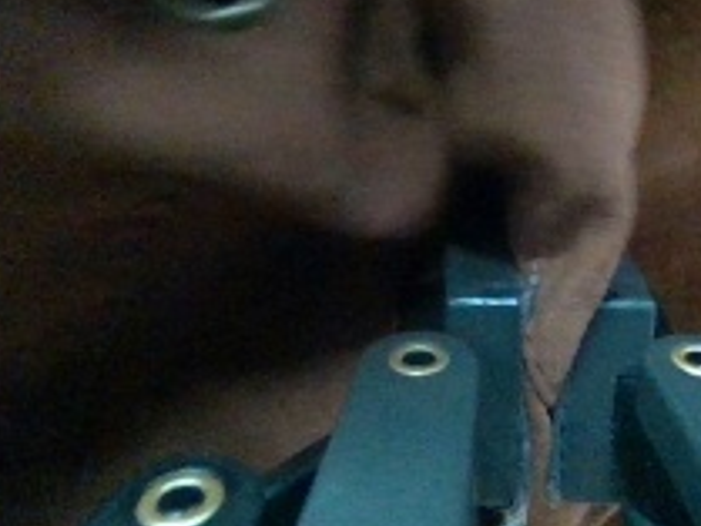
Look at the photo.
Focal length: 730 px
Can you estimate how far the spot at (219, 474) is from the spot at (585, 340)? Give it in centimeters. 4.5 centimeters
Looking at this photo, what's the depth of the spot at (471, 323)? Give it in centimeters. 8.7 centimeters
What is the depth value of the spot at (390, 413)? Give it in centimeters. 7.1 centimeters
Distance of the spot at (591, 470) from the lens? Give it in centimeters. 9.0 centimeters
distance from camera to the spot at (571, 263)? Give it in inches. 3.4 inches
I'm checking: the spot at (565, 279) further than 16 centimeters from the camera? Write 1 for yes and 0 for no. 0
